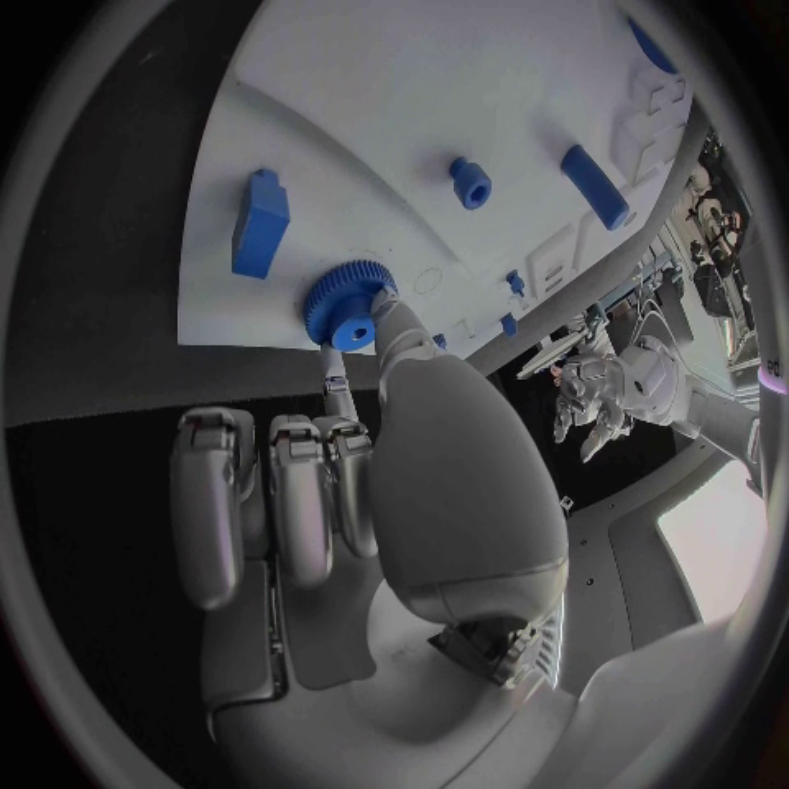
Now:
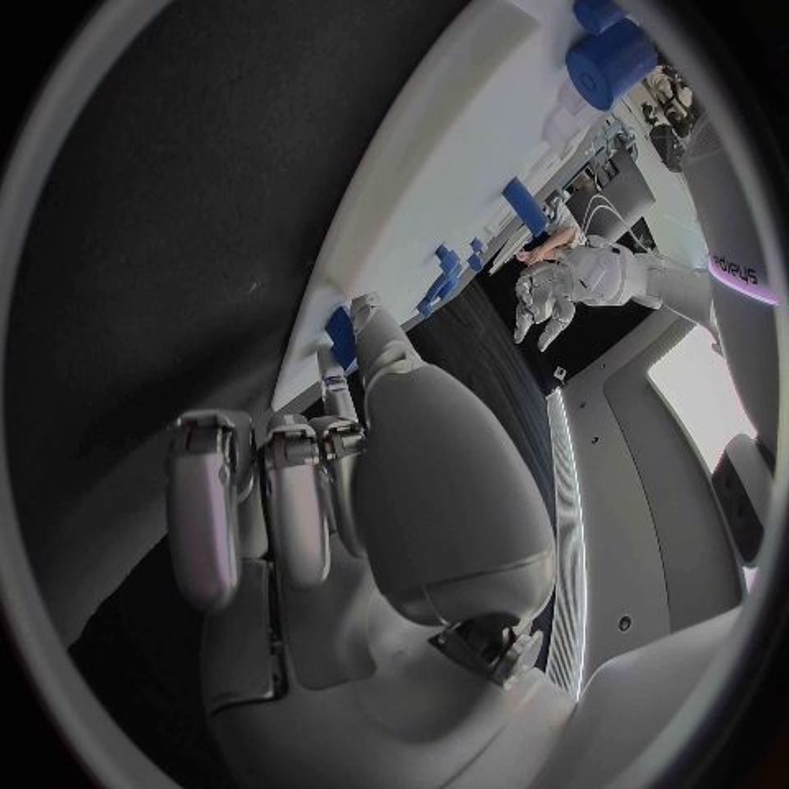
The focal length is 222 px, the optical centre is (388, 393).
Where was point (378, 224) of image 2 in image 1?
moved
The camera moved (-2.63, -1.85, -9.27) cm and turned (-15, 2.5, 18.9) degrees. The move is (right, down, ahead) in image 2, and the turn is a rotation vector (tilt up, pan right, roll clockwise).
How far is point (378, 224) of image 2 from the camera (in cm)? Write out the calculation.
In image 1: it moved, so can't triangulate
Depth ≈ 6.8 cm
